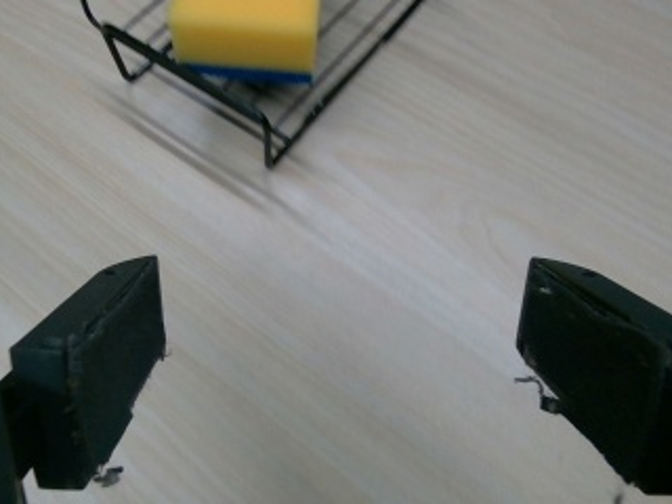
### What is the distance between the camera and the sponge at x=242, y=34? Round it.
The sponge at x=242, y=34 sits 8 inches from the camera.

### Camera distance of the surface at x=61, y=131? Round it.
Relative to the camera, the surface at x=61, y=131 sits at a depth of 10 inches.

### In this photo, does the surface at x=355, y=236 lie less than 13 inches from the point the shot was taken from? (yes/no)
Yes.

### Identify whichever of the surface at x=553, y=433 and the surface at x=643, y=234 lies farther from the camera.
Seen from the camera, of the surface at x=553, y=433 and the surface at x=643, y=234 the further one is the surface at x=643, y=234.

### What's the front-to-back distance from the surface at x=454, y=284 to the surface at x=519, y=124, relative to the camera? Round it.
The depth offset of the surface at x=519, y=124 relative to the surface at x=454, y=284 is 2 inches.

